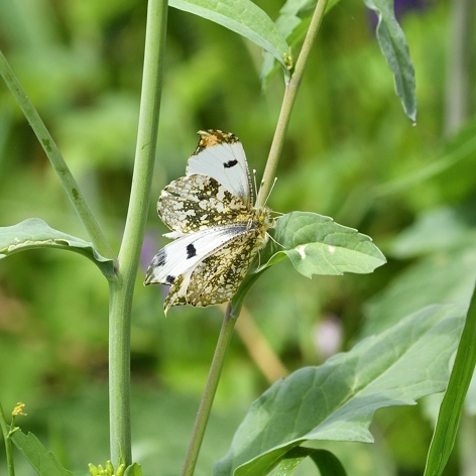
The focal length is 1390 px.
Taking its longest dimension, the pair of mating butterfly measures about 4.1 centimetres.
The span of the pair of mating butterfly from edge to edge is 2.6 centimetres.
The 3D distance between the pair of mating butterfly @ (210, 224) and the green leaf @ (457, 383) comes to 6.8 centimetres.
